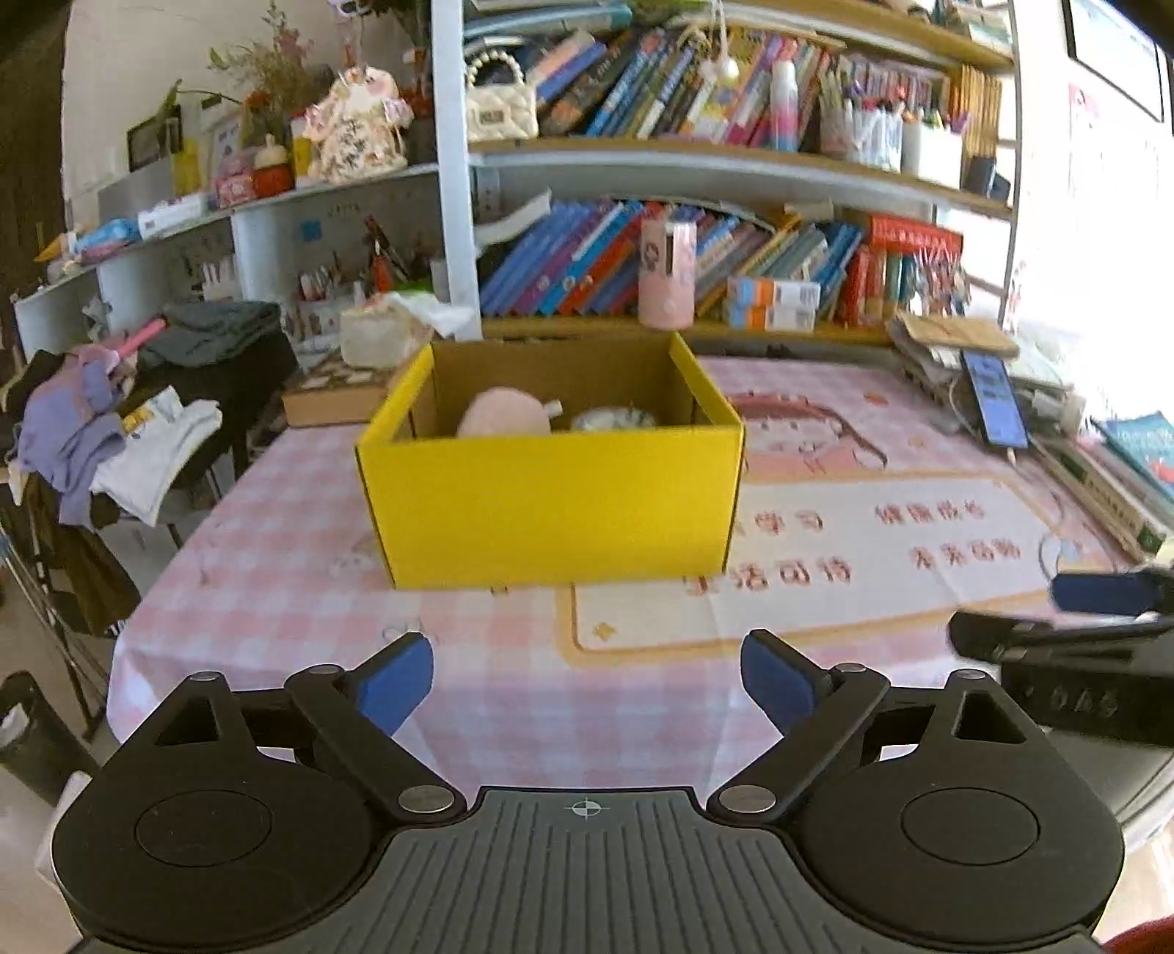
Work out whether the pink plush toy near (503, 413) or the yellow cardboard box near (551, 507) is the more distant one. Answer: the pink plush toy
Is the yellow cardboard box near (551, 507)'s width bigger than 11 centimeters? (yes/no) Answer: yes
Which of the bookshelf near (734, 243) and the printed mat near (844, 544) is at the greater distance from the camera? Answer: the bookshelf
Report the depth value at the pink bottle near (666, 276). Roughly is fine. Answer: roughly 73 centimeters
